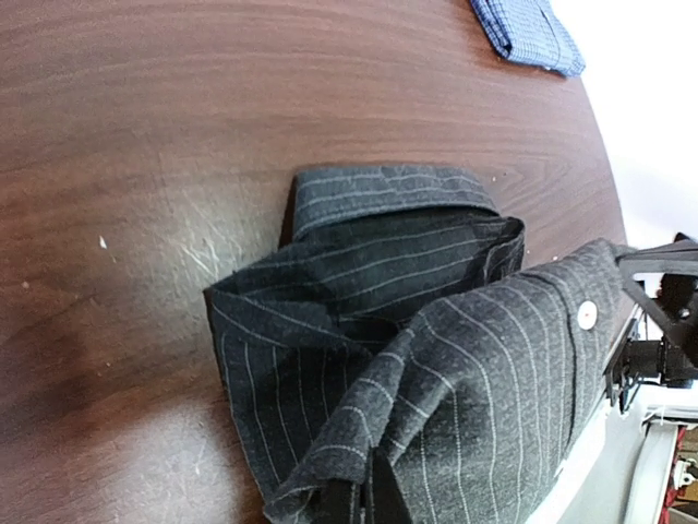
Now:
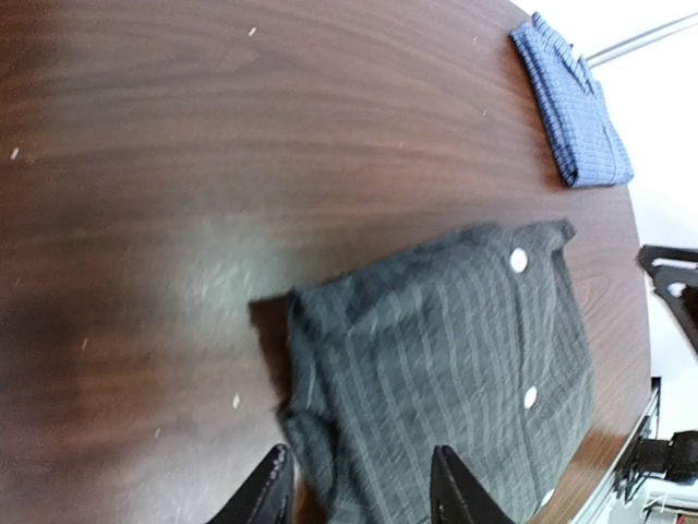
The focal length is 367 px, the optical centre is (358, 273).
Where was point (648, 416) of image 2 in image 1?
[635, 319]
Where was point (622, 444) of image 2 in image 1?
[609, 348]
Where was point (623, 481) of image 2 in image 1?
[616, 386]
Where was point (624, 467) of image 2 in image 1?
[615, 371]
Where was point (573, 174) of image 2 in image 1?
[507, 46]
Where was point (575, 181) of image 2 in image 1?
[510, 53]
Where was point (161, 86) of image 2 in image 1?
out of view
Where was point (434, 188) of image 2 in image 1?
[331, 40]
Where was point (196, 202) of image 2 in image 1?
[70, 60]
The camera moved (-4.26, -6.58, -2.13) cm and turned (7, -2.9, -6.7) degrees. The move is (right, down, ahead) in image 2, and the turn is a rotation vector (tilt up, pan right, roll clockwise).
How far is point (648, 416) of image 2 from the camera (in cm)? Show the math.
In image 1: (635, 319)
Lens distortion: too large to triangulate
Estimated depth ≈ 51.0 cm
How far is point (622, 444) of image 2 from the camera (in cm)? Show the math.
In image 1: (609, 348)
Lens distortion: too large to triangulate
Estimated depth ≈ 43.5 cm
